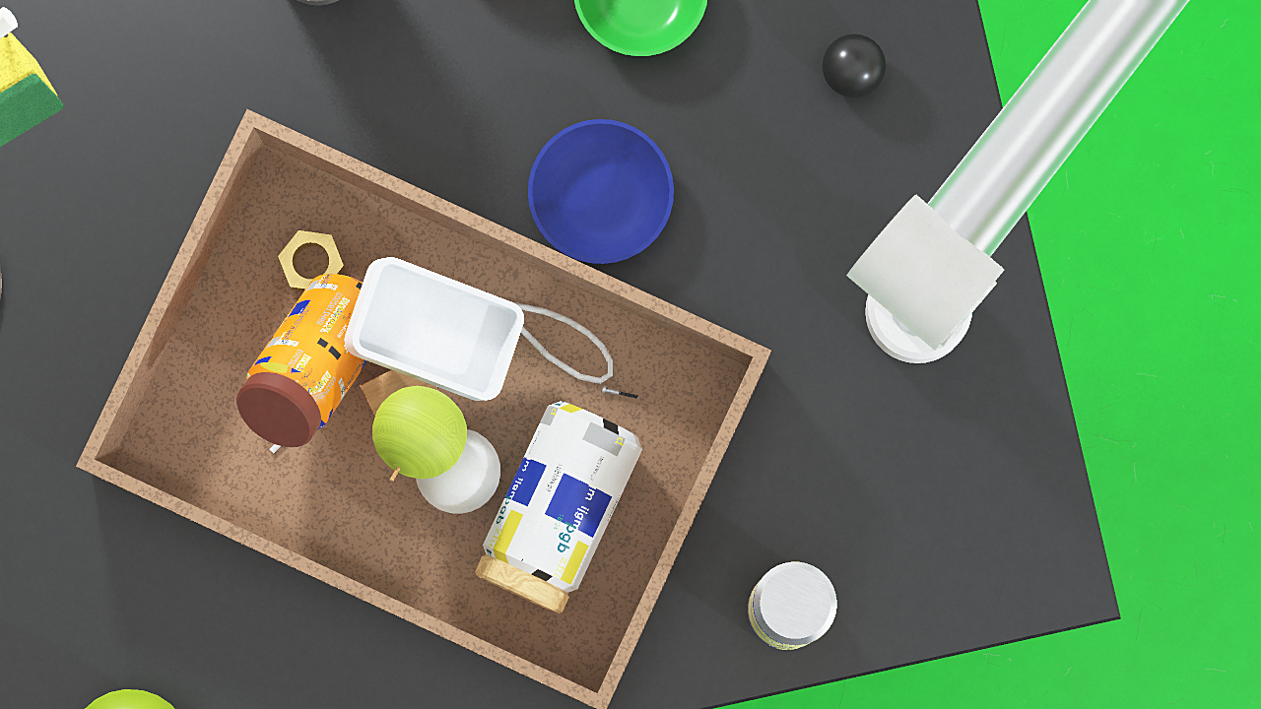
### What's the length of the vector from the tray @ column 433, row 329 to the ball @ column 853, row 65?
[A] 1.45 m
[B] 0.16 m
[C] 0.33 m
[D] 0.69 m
C

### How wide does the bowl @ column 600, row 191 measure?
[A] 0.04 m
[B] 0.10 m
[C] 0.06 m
B

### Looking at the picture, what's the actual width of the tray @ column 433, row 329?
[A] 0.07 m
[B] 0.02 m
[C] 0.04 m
A

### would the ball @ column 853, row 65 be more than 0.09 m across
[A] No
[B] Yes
A

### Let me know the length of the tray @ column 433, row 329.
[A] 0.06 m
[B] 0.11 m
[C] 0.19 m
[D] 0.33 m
B

